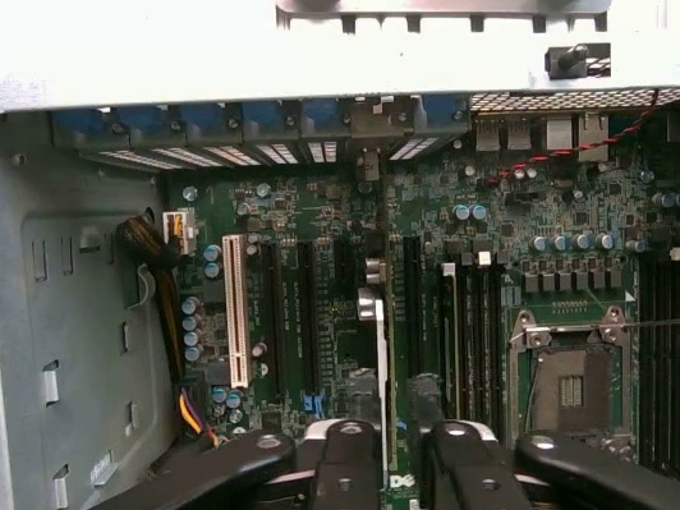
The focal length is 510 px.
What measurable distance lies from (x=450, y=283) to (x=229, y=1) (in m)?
0.212

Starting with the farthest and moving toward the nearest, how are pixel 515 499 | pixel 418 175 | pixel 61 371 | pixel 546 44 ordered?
pixel 418 175 > pixel 61 371 > pixel 546 44 > pixel 515 499

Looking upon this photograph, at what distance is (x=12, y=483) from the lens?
0.516 ft

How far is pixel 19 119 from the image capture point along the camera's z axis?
164 millimetres

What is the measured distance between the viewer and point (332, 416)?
30.2 cm

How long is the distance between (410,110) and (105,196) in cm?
13.9

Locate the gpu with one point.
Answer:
[382, 376]

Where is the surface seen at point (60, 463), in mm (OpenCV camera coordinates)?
(-99, 74, 183)

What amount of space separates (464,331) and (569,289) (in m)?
0.067

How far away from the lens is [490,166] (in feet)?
0.952

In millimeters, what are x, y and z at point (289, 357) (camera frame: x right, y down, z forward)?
(-29, 60, 300)

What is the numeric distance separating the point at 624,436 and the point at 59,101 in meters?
0.340

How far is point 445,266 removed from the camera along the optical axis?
0.277m

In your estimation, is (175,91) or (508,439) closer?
(175,91)

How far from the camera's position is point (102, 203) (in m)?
0.223

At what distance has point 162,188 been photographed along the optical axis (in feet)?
0.959

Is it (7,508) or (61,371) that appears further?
(61,371)

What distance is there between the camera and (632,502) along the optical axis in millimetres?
81
